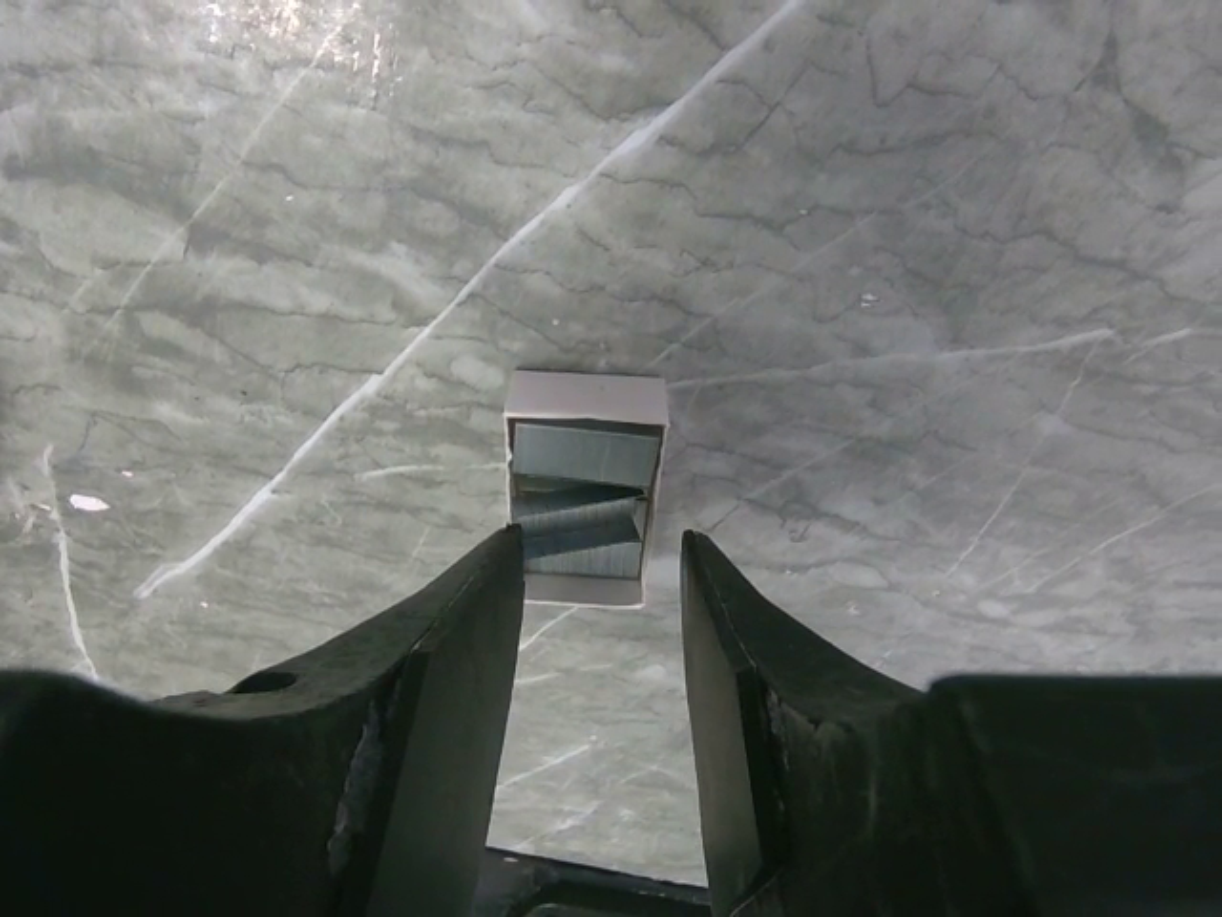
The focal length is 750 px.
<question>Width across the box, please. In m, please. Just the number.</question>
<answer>0.030</answer>
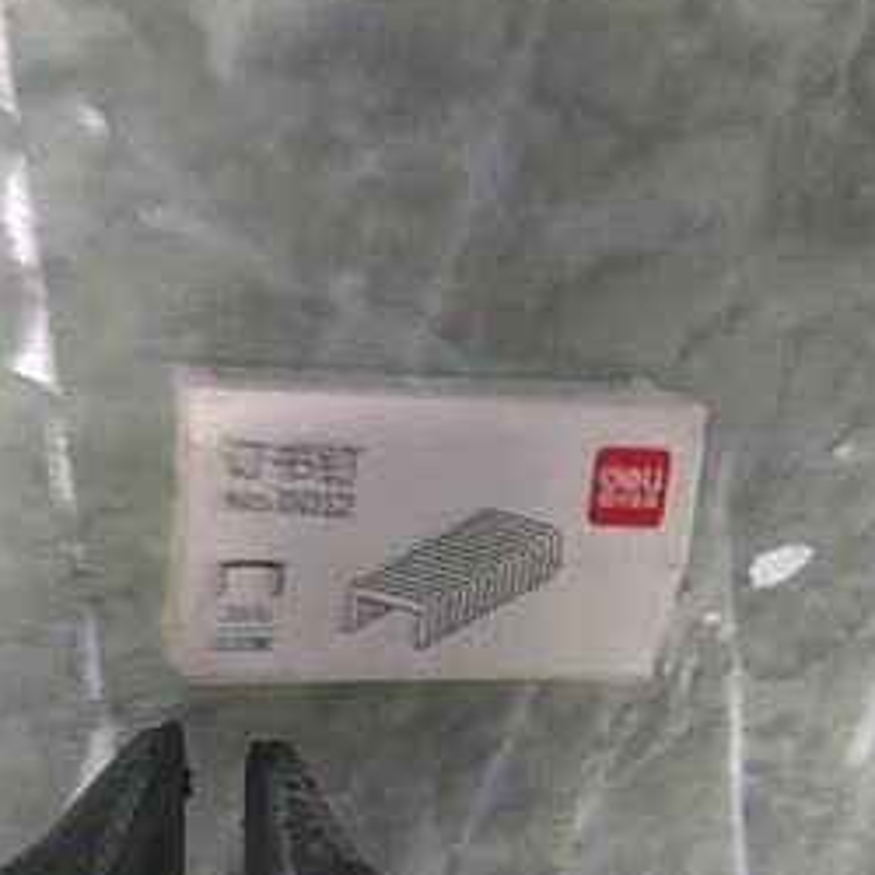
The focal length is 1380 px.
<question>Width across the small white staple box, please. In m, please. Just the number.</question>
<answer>0.031</answer>
